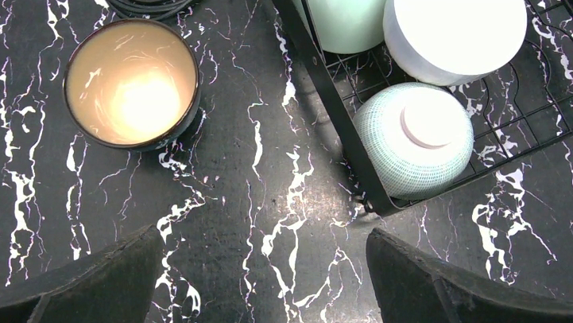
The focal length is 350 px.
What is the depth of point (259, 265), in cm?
34.0
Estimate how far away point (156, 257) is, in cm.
14.5
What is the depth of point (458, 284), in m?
0.083
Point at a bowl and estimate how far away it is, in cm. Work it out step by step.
Pixel: (130, 73)
Edges: (63, 85), (198, 85)
Size in pixels = 198 - 63 = 135 px
Real size: about 12.1 cm
Depth = focal length * real size / size in pixels = 350 * 12.1 / 135 = 31.4 cm
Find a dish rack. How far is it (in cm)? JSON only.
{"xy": [543, 101], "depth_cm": 36.2}
